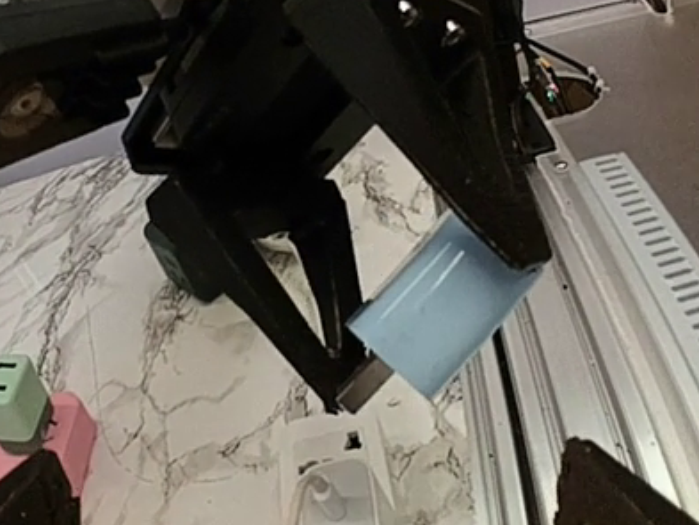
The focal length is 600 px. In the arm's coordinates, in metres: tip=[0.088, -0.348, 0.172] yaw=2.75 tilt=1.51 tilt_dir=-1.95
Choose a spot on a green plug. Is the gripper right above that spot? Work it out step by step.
Green plug: pixel (15, 403)
Spot straight below the gripper: below the picture
Gap right in the picture ≈ -0.197 m
Gap up in the picture ≈ 0.134 m
Picture right, in the arm's axes = (cos(yaw), sin(yaw)) = (cos(2.75), sin(2.75)) = (-0.924, 0.382)
Picture up, in the arm's axes = (-sin(yaw), cos(yaw)) = (-0.382, -0.924)
Move = gap right × picture right + gap up × picture up = -0.197 × (-0.924, 0.382) + 0.134 × (-0.382, -0.924) = (0.131, -0.199) m
Goal = tip + move = (0.088, -0.348) + (0.131, -0.199) = (0.219, -0.547) m
Length of the move = √(0.131² + (-0.199)²) = 0.238 m
Lined up (within 0.02 m)? 0.238 ≥ 0.02, so no
